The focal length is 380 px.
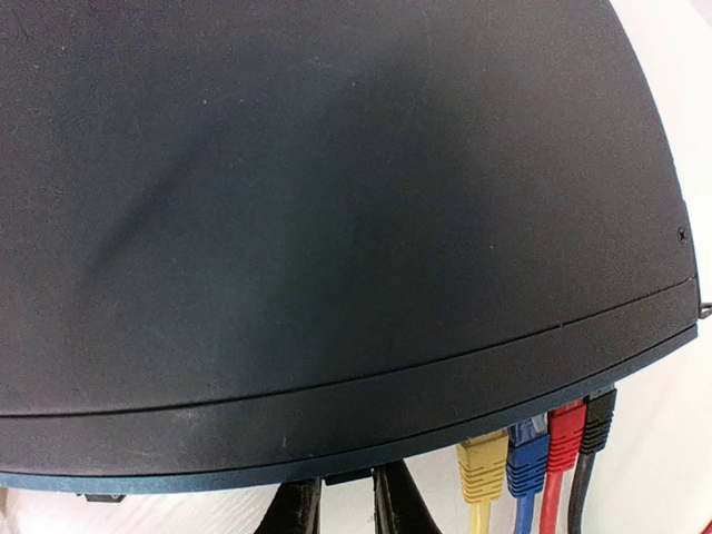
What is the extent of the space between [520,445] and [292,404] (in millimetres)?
67

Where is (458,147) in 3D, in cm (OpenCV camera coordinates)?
(2.5, -2.7, 8.0)

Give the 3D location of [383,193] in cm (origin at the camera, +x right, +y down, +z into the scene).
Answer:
(0.7, -1.5, 7.7)

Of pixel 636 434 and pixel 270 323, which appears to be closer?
pixel 270 323

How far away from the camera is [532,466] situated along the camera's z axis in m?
0.094

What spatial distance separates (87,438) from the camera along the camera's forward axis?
0.066 m

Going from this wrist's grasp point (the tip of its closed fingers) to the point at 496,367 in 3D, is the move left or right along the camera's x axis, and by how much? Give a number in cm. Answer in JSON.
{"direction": "right", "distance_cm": 3.4}

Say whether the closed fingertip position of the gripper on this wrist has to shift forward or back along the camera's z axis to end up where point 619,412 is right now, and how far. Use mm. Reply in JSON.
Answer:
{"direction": "forward", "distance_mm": 38}

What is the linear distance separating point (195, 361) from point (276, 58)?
67mm

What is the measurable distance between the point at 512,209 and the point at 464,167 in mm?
15

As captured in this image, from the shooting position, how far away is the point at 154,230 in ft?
0.231

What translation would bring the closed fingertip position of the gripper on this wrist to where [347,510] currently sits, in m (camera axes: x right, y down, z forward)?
(0.000, 0.032, 0.021)

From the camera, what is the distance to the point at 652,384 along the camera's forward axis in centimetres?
13.5

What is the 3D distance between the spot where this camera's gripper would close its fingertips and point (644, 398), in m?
0.145

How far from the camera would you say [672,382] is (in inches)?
5.39

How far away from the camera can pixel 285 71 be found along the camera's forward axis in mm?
76

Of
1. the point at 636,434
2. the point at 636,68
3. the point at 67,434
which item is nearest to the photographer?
the point at 67,434

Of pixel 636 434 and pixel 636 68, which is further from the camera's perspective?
pixel 636 434

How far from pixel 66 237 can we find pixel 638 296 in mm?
143

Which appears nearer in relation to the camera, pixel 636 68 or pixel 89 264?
pixel 89 264

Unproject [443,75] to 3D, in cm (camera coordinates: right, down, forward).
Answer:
(2.2, -4.5, 8.0)

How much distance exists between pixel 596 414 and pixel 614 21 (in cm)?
13.1

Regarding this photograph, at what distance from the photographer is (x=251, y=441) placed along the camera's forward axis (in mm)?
71

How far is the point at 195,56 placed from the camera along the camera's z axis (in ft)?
0.242

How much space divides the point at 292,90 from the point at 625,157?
0.091 metres

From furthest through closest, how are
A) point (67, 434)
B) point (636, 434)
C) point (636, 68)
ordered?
point (636, 434) → point (636, 68) → point (67, 434)

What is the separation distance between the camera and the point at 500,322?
79 mm
